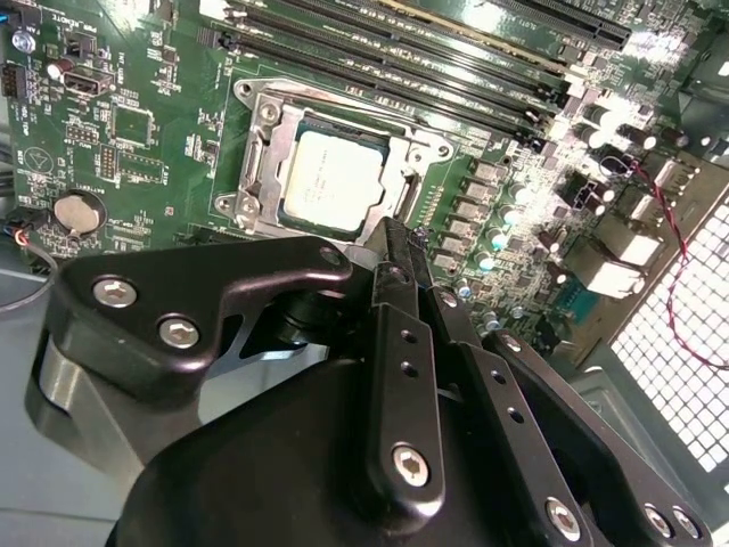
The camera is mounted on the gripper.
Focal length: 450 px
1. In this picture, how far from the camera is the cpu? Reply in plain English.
Around 21.0cm.
